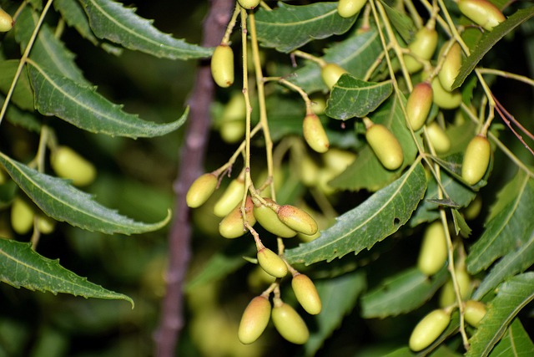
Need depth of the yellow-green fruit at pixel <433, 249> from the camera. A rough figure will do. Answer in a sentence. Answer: It's 32 cm away.
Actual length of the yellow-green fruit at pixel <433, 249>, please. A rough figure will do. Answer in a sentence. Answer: It measures roughly 2 cm.
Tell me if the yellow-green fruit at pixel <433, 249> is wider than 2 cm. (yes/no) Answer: No
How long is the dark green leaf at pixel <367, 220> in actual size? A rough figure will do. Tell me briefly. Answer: close to 4 cm
